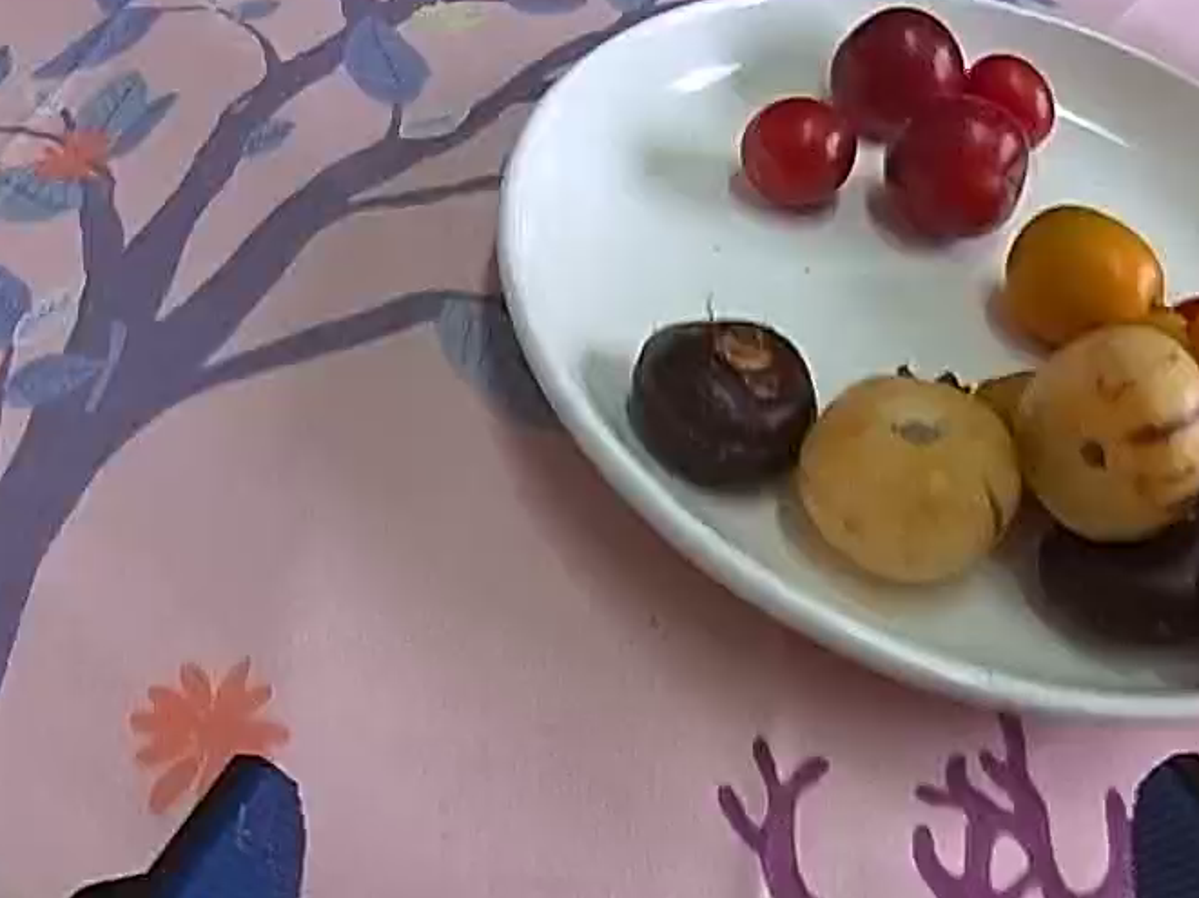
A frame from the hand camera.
1. Rotating the image by a full turn, which half holds the red tomato at [797, 147], left or right?
right
2. Which side of the photo is the red tomato at [797, 147] on, left or right?
right
